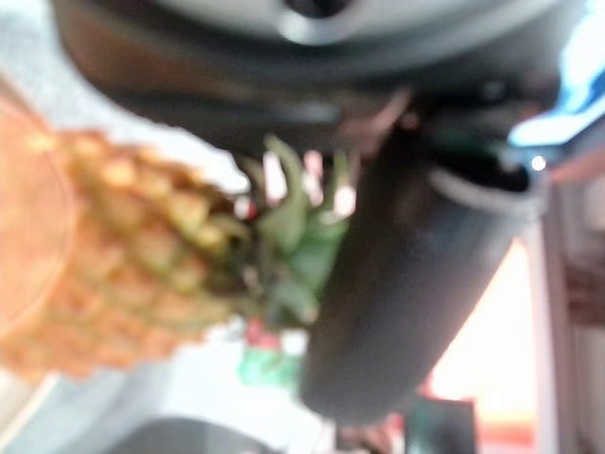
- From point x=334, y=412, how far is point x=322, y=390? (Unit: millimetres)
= 10
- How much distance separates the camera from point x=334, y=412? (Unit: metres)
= 0.092
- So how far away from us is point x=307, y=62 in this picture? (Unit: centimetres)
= 4.2
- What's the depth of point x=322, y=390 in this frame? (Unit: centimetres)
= 8.9
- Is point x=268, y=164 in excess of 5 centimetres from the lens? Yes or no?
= yes
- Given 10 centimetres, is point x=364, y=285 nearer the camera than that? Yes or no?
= yes
